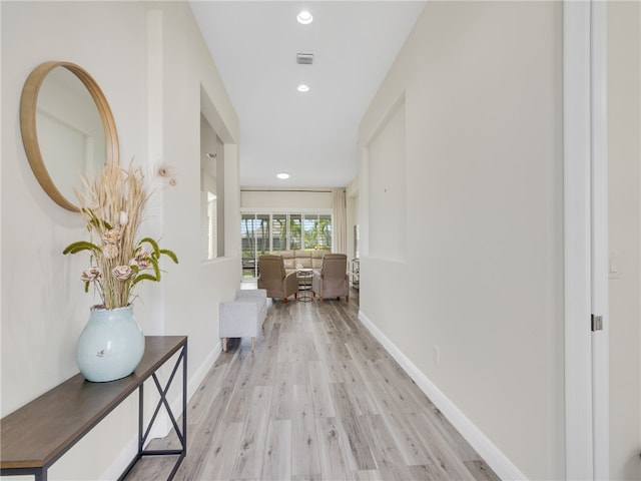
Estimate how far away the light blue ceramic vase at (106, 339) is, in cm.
110.4
